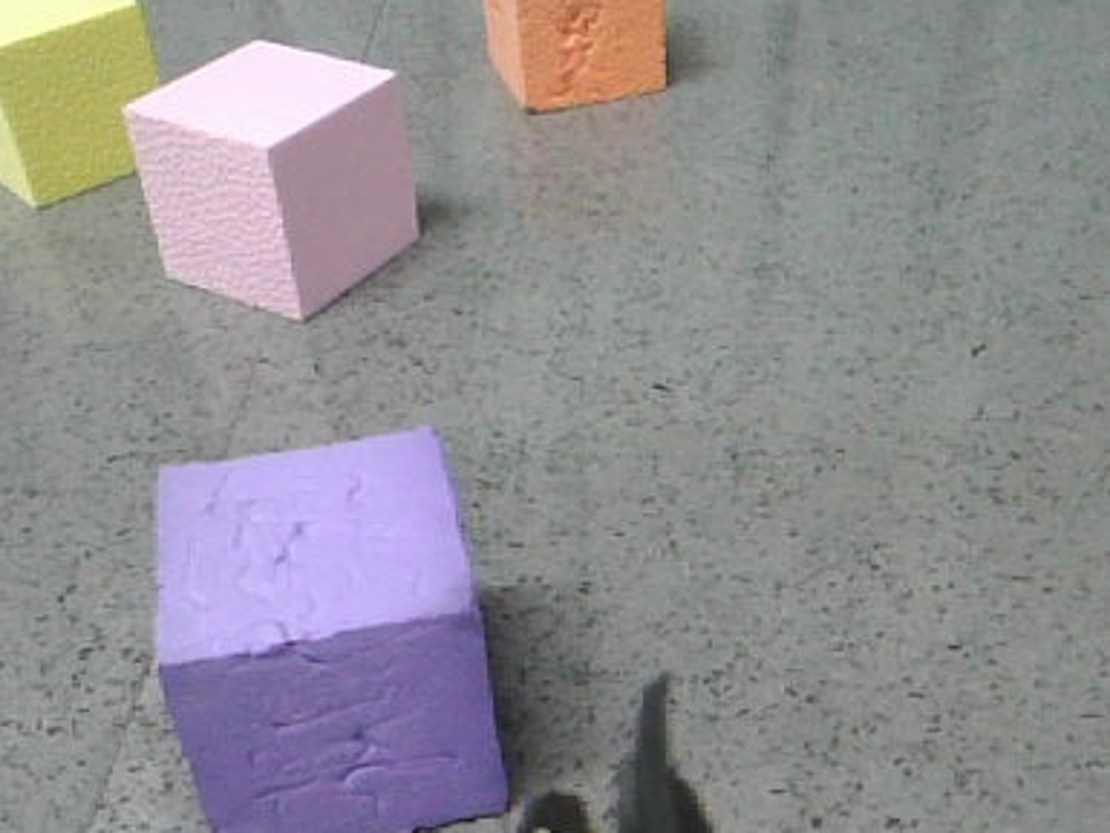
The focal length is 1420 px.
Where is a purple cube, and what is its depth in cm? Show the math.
Pixel: (318, 635)
Opposite edges: (161, 676), (480, 623)
Size in the image = √((480 - 161)² + (676 - 623)²) = 323 px
Physical size ≈ 5.7 cm
Distance from the camera = focal length · physical size / size in the image = 1420 · 5.7 / 323 = 25.1 cm
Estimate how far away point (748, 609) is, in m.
0.339
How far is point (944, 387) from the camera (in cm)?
40.4
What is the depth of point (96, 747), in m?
0.317
